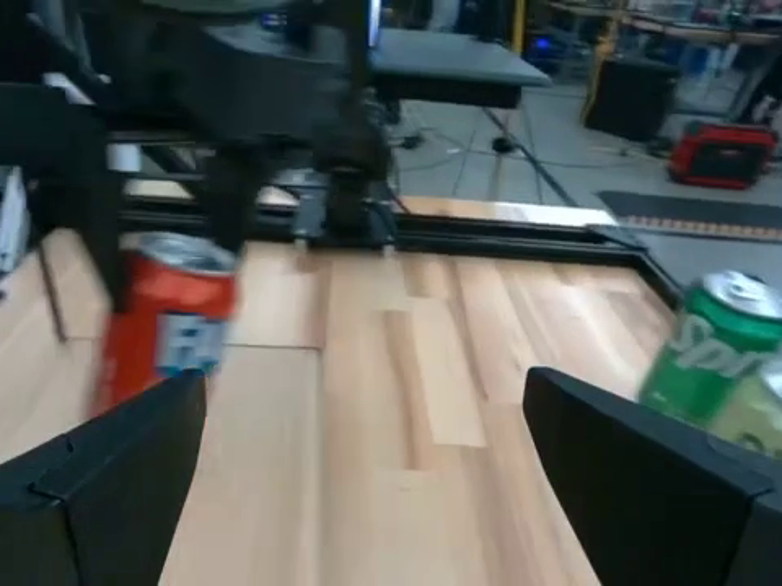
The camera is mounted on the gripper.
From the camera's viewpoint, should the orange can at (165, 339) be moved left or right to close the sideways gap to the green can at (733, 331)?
right
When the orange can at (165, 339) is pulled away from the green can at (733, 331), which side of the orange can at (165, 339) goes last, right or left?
right
